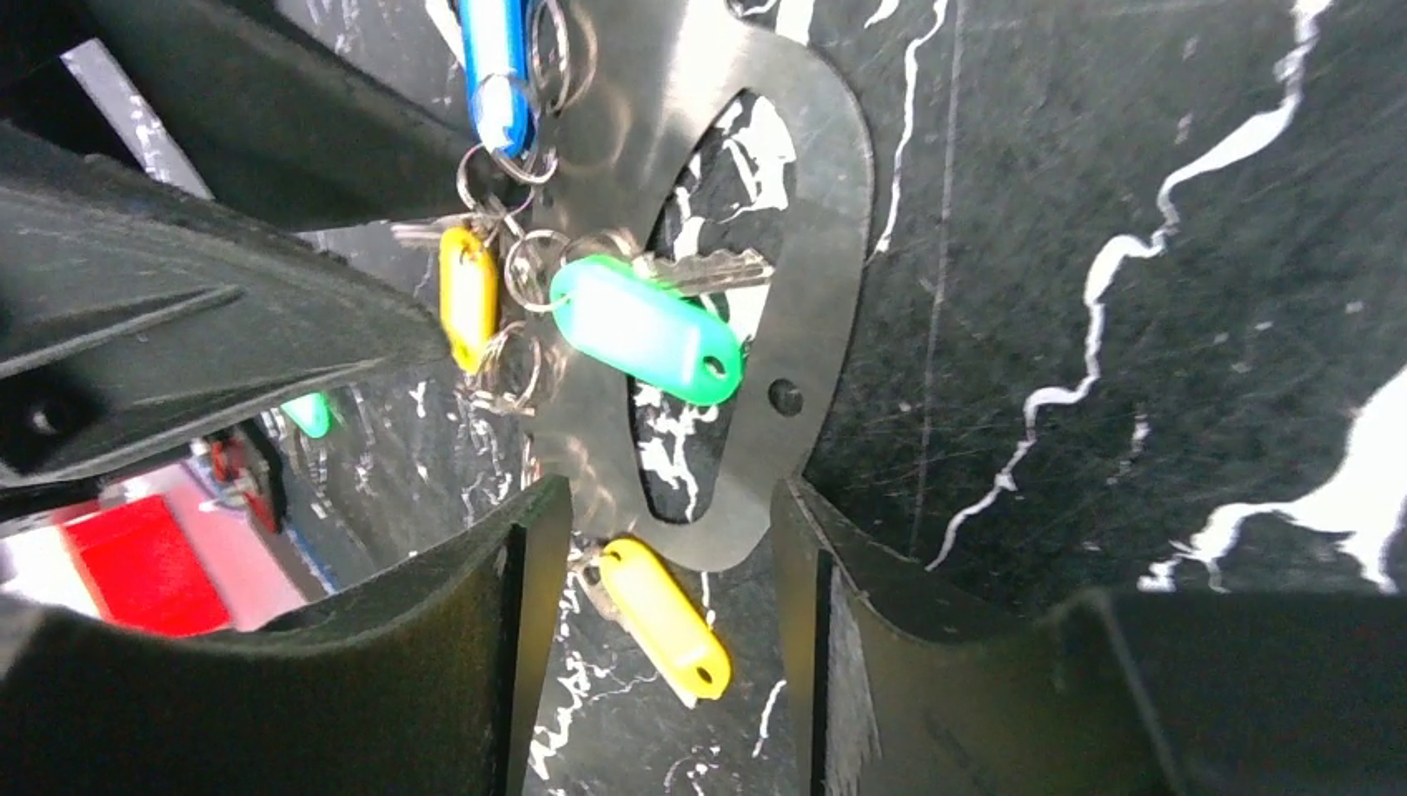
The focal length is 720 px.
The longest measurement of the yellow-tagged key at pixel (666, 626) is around 0.050 m.
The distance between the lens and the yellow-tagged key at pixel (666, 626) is 0.190 m.
